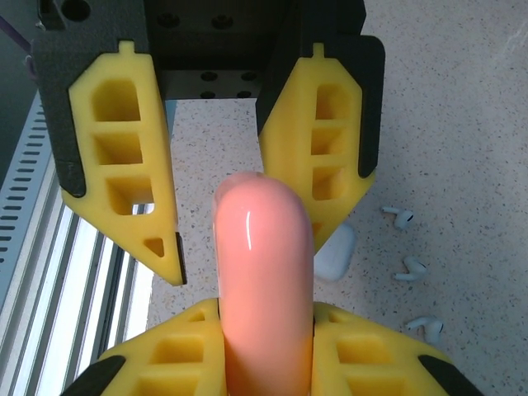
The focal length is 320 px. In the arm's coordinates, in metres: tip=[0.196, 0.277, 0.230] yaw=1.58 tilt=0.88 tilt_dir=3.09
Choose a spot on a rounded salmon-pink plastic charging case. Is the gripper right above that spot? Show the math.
Rounded salmon-pink plastic charging case: pixel (264, 272)
Where the gripper would land: (270, 321)
Gap right in the picture ~ -0.004 m
Gap up in the picture ~ 0.006 m
Picture right, in the arm's axes = (cos(yaw), sin(yaw)) = (cos(1.58), sin(1.58)) = (-0.009, 1.000)
Picture up, in the arm's axes = (-sin(yaw), cos(yaw)) = (-1.000, -0.009)
Move = gap right * picture right + gap up * picture up = -0.004 * (-0.009, 1.000) + 0.006 * (-1.000, -0.009) = (-0.006, -0.004) m
Target = tip + move = (0.196, 0.277) + (-0.006, -0.004) = (0.190, 0.273) m
Length of the move = sqrt((-0.006)**2 + (-0.004)**2) = 0.007 m
Lined up (within 0.02 m)? 0.007 < 0.02, so yes
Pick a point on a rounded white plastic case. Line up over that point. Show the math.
Rounded white plastic case: pixel (334, 252)
Where the gripper would land: (270, 321)
Gap right in the picture ~ 0.079 m
Gap up in the picture ~ 0.075 m
Picture right, in the arm's axes = (cos(yaw), sin(yaw)) = (cos(1.58), sin(1.58)) = (-0.009, 1.000)
Picture up, in the arm's axes = (-sin(yaw), cos(yaw)) = (-1.000, -0.009)
Move = gap right * picture right + gap up * picture up = 0.079 * (-0.009, 1.000) + 0.075 * (-1.000, -0.009) = (-0.076, 0.078) m
Target = tip + move = (0.196, 0.277) + (-0.076, 0.078) = (0.120, 0.355) m
Length of the move = sqrt((-0.076)**2 + 0.078**2) = 0.109 m
Lined up before the move (within 0.02 m)? 0.109 >= 0.02, so no
